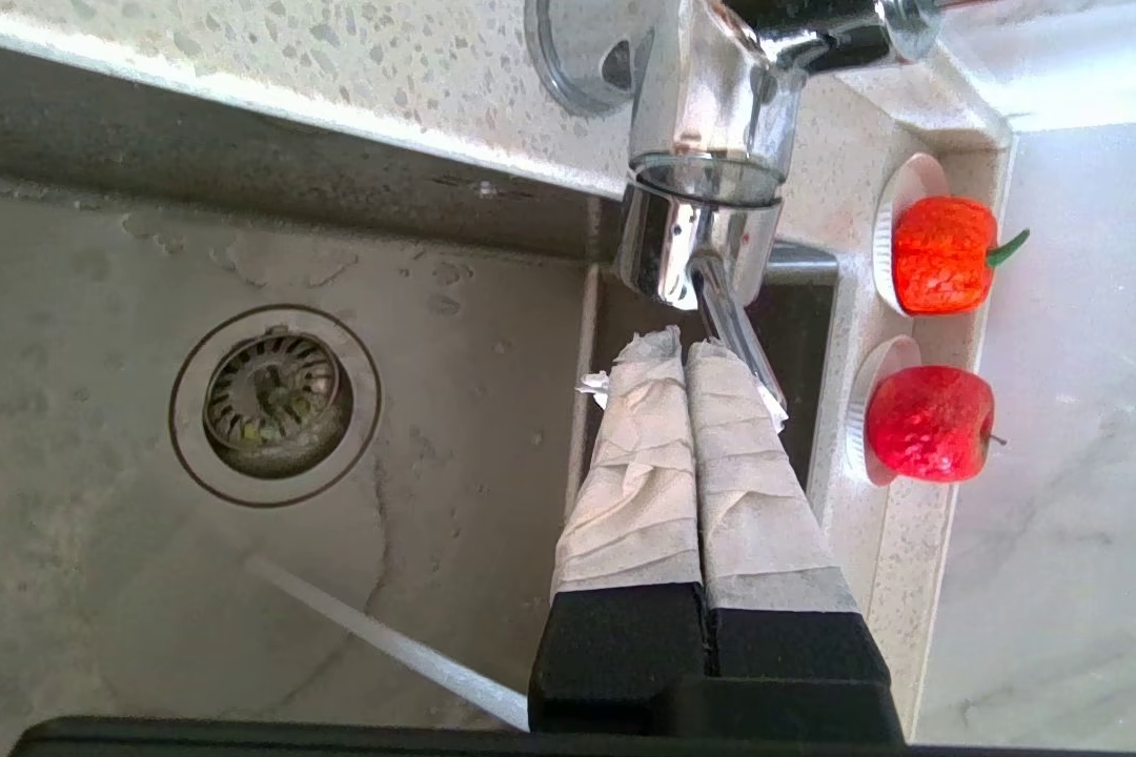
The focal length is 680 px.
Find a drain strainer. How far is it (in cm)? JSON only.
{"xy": [275, 403], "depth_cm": 37.4}
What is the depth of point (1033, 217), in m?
0.458
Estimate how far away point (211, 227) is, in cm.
33.7
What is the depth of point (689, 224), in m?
0.184
